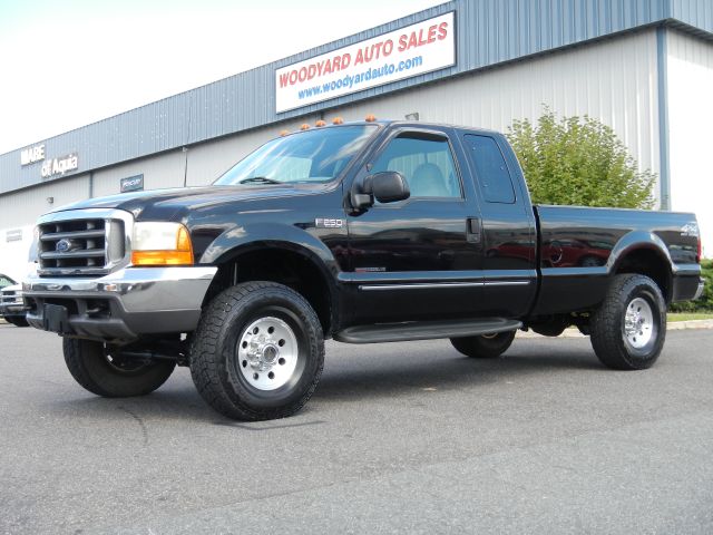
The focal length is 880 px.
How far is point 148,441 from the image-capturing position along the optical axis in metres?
5.10

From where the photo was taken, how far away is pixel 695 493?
4016 mm

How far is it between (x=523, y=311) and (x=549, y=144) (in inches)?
392

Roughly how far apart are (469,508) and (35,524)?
177 centimetres

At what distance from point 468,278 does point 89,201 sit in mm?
2901

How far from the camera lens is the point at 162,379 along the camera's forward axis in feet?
22.9

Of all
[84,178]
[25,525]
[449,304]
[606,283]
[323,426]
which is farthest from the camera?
[84,178]

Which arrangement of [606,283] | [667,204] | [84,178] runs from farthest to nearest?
[84,178] → [667,204] → [606,283]

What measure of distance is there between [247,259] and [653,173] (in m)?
14.8

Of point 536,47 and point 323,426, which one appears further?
point 536,47

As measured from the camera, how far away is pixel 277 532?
11.2ft

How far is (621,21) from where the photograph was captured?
63.0ft

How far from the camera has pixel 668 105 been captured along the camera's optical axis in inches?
738

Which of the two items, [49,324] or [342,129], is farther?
[342,129]

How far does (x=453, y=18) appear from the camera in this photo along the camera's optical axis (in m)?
23.1

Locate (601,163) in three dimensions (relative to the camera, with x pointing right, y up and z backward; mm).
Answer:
(4615, 1966, -16641)

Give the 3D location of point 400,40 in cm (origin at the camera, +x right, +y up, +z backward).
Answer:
(122, 630, -2452)

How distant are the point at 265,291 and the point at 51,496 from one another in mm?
2120

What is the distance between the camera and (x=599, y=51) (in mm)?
19938

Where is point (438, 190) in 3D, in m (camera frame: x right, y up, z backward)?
(0.65, 0.61, -7.00)

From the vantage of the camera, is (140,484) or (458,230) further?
(458,230)

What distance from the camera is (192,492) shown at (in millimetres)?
3980

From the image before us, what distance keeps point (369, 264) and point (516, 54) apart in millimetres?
16474
